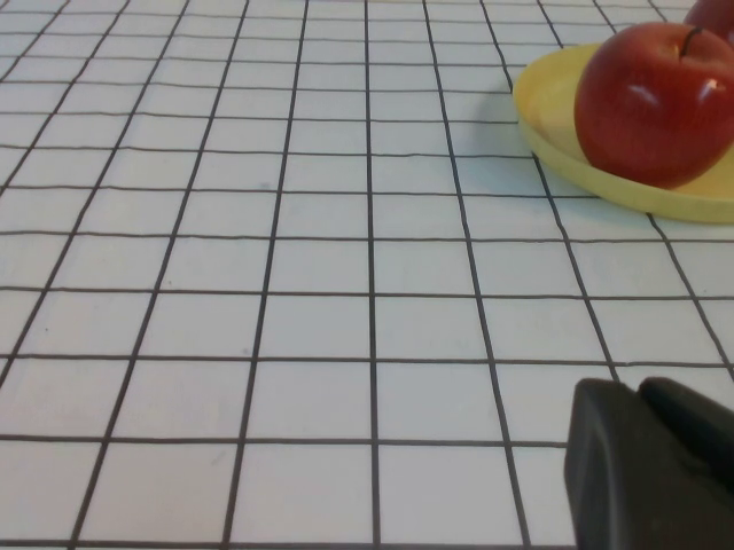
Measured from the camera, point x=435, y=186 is 0.381 meters away.
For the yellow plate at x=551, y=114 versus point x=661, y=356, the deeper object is the yellow plate at x=551, y=114.
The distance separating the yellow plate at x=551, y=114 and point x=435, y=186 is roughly 0.108 meters.
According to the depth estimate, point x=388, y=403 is 0.269 meters from the camera.
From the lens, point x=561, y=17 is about 0.558 meters away.
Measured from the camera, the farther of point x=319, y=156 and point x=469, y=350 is point x=319, y=156.
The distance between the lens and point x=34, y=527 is 0.228 meters.
